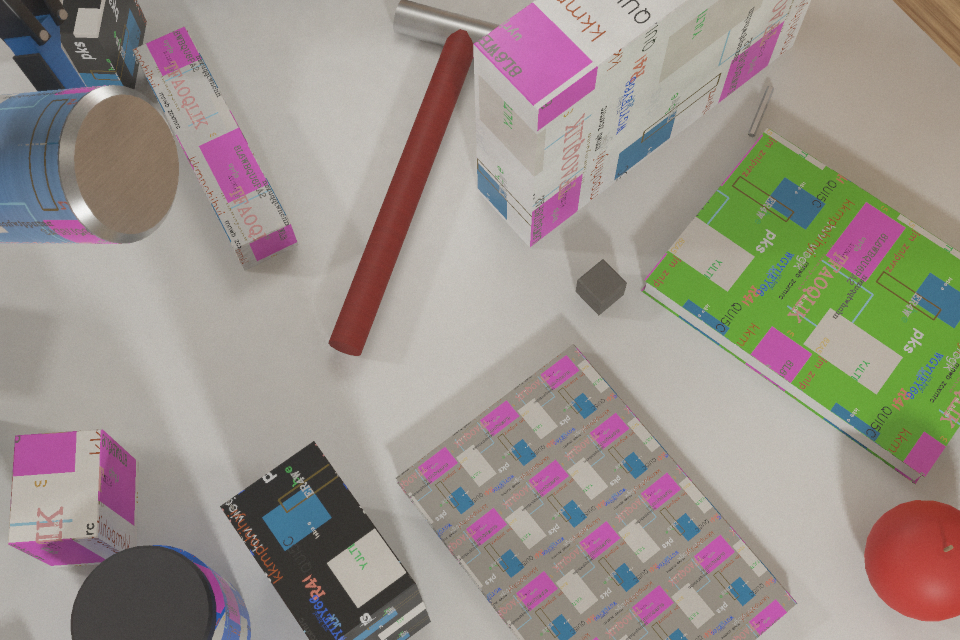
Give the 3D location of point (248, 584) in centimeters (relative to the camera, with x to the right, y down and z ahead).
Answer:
(-15.4, 17.6, 81.5)

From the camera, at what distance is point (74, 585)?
2.677 ft

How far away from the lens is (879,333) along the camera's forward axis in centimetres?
85.1

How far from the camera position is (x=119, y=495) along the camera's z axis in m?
0.793

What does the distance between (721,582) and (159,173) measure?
1.522ft

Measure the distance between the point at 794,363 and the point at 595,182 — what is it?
0.627 feet

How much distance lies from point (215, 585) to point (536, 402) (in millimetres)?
249

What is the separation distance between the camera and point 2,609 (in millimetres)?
811

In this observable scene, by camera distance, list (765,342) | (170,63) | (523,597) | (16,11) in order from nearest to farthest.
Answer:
(16,11) → (523,597) → (765,342) → (170,63)

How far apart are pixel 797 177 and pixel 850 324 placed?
4.66 inches

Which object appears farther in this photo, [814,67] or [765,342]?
[814,67]

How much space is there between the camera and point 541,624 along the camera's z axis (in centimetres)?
78.8

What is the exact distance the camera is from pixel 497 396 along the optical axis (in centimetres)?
86.0

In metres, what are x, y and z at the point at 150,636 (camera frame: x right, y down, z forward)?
(-0.189, 0.181, 0.699)

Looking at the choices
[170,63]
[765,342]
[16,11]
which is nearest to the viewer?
[16,11]

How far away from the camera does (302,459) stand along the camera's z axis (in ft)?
2.228

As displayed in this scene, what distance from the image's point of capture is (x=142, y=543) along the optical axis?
82.5cm

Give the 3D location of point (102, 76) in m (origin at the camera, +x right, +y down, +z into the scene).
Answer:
(-0.282, -0.182, 0.914)

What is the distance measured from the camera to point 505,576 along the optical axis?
2.622 ft

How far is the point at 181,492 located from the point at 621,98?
0.398 meters

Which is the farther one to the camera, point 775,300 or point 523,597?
point 775,300

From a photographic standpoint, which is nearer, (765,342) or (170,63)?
(765,342)

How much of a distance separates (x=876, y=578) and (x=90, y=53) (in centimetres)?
65.1
